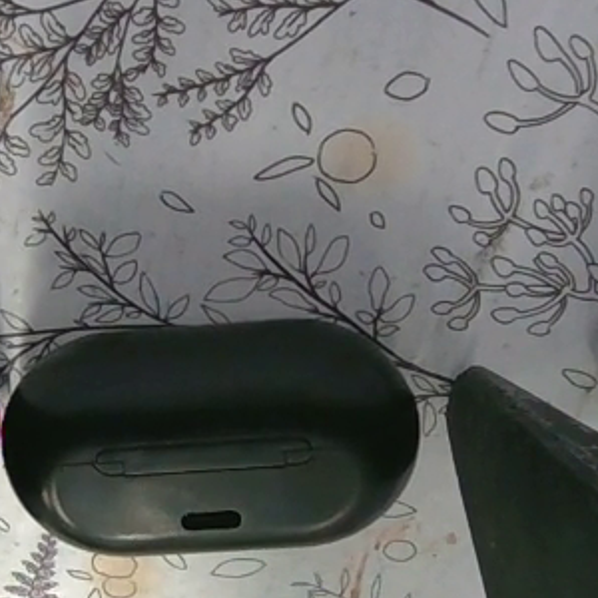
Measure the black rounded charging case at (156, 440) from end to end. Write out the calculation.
Physical span ≈ 6.7 cm
Edges: (2, 449), (418, 425)
Span in the image = √((418 − 2)² + (449 − 425)²) = 417 px
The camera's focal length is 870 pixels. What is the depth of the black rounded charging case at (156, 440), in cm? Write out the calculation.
Depth = focal length × physical span ÷ span in the image = 870 × 6.7 ÷ 417 = 14.0 cm
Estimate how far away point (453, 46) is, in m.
0.126
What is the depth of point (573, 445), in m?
0.102
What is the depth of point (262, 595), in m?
0.174
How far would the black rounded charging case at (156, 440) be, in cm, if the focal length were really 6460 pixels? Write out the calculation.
Depth = focal length × physical span ÷ span in the image = 6460 × 6.7 ÷ 417 = 103.8 cm
